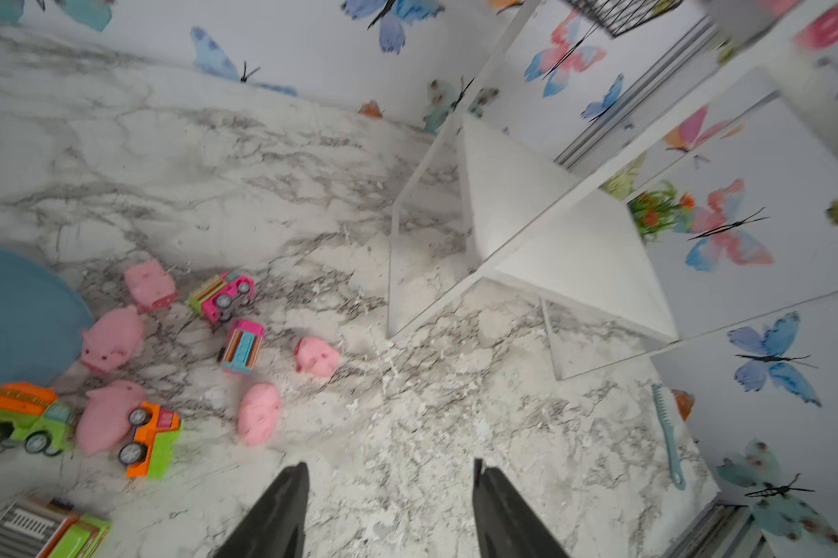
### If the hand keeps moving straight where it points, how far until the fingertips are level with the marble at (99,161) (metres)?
The marble at (99,161): 0.277 metres.

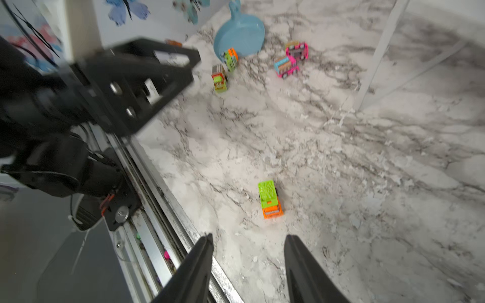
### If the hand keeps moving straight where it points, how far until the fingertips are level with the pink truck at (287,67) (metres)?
The pink truck at (287,67): 0.327 metres.

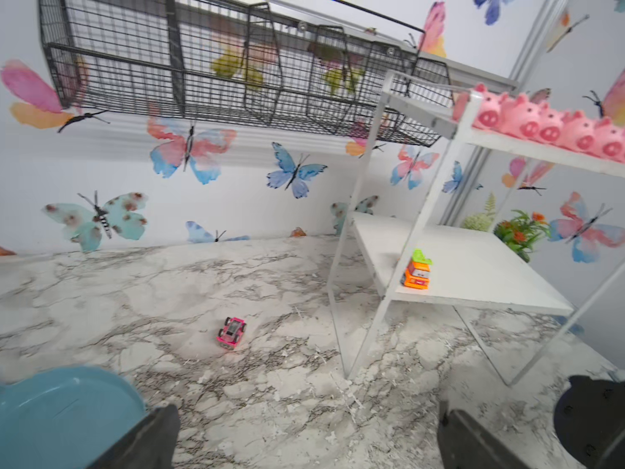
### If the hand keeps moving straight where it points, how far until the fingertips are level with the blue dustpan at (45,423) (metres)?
The blue dustpan at (45,423): 0.131 metres.

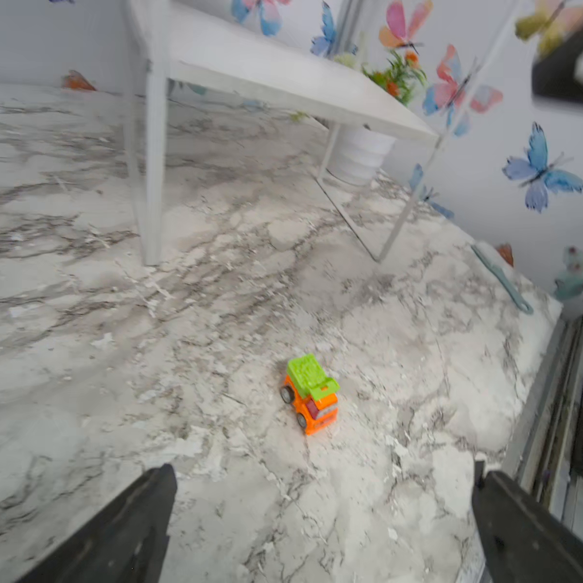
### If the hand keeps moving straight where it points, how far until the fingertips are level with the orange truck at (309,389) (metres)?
The orange truck at (309,389): 0.116 metres.

